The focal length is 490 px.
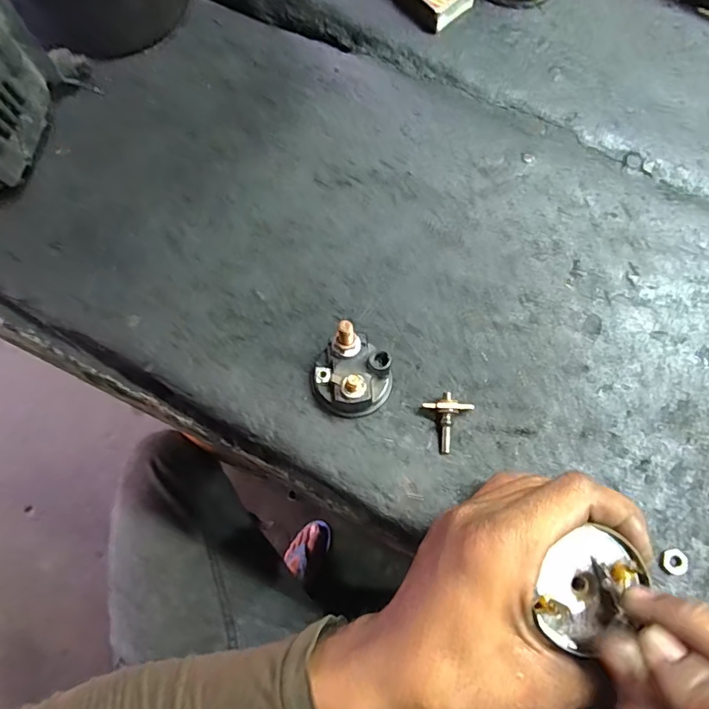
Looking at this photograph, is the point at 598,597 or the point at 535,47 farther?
the point at 535,47

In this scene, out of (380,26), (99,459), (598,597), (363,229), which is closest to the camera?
(598,597)

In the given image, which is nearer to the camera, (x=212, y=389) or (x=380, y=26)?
(x=212, y=389)

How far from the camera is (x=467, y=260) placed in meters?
0.320

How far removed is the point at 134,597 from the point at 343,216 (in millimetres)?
440

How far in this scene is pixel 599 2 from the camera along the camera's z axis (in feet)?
1.207

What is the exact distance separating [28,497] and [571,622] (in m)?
1.262

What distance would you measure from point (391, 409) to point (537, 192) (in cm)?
17.4

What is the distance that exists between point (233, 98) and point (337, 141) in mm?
82

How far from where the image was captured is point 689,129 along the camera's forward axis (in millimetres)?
332

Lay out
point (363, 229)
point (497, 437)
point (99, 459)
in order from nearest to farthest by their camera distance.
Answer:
point (497, 437), point (363, 229), point (99, 459)

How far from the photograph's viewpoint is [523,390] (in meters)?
0.293

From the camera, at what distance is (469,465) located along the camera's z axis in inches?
11.05

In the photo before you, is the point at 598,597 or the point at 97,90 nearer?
the point at 598,597

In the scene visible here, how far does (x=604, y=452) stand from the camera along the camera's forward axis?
0.912ft

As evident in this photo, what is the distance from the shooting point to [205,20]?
0.388 m

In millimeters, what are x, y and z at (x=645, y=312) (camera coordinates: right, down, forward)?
(185, -26, 300)

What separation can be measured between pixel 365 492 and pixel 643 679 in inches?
6.30

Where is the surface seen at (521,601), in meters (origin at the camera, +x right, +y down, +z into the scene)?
(0.066, 0.098, 0.182)

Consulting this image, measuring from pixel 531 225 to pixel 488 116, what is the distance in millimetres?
86

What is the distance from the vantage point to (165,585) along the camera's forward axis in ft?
1.672

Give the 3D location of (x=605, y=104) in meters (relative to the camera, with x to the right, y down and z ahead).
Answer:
(0.174, -0.170, 0.340)

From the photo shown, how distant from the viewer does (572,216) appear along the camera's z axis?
0.320 m
